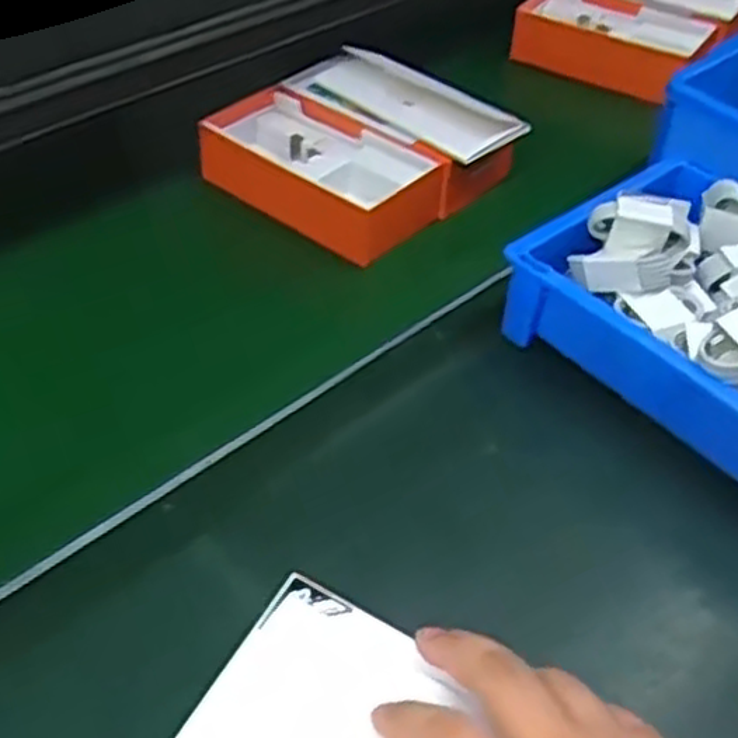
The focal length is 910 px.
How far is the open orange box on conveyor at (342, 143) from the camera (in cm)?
75.9
